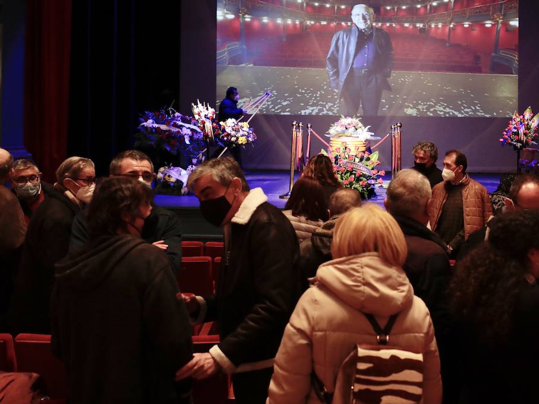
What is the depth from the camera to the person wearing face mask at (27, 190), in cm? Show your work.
Edges: (20, 159), (27, 222)
Real span parallel to the image plane ~ 33.6 cm
Span in pixels = sqrt((27 - 20)**2 + (222 - 159)**2) = 63 px
Focal length ~ 720 px
Depth = focal length * real span / span in pixels = 720 * 33.6 / 63 = 384.0 cm
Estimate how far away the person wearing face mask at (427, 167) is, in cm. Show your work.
Edges: (423, 141), (432, 188)
Real span parallel to the image plane ~ 34.3 cm
Span in pixels = sqrt((432 - 423)**2 + (188 - 141)**2) = 48 px
Depth = focal length * real span / span in pixels = 720 * 34.3 / 48 = 514.5 cm
